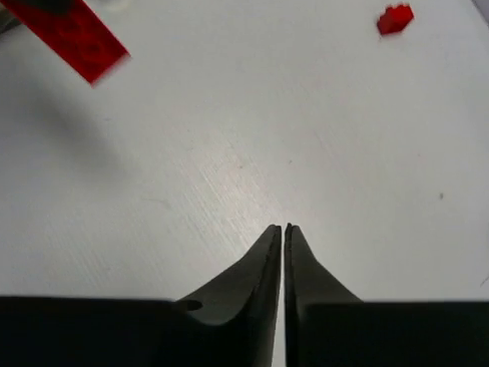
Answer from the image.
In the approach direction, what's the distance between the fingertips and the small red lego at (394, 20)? Around 372 millimeters to go.
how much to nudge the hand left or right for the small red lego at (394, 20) Probably 117 millimeters to the right.
